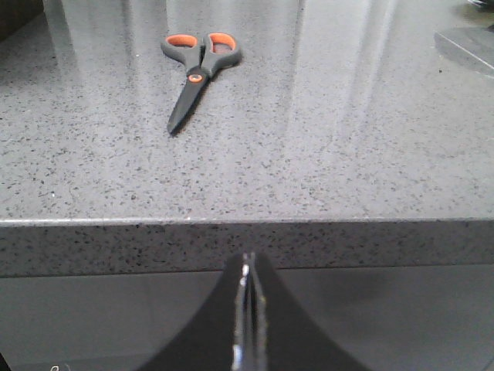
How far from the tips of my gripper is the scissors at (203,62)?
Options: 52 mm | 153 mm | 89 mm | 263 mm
263 mm
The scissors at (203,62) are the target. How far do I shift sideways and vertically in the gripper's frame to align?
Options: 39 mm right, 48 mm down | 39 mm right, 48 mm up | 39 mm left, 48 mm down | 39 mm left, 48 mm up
39 mm left, 48 mm up
